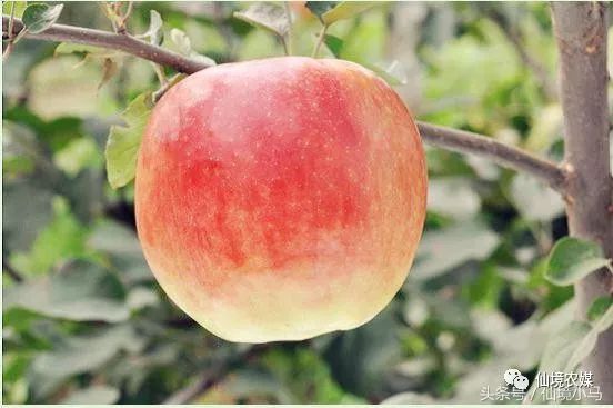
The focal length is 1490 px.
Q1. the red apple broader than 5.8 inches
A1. no

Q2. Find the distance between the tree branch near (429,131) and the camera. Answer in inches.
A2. The depth is 18.6 inches.

